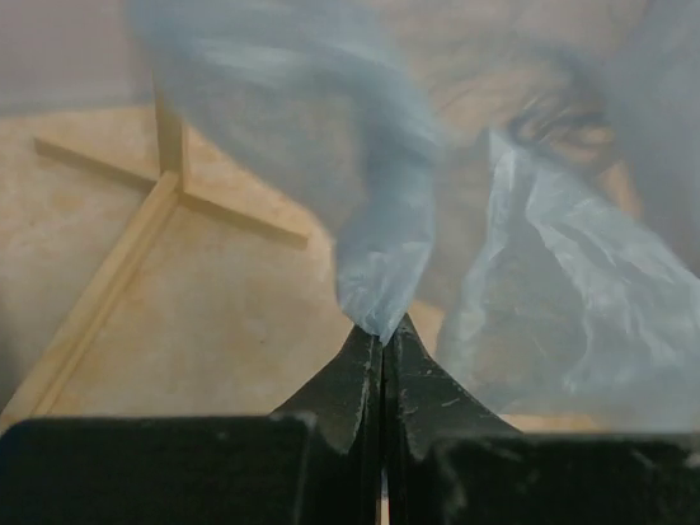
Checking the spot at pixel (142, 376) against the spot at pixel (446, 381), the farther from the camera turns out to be the spot at pixel (142, 376).
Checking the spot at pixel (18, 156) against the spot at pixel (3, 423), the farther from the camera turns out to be the spot at pixel (18, 156).
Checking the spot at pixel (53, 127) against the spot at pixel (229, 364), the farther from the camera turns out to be the spot at pixel (53, 127).
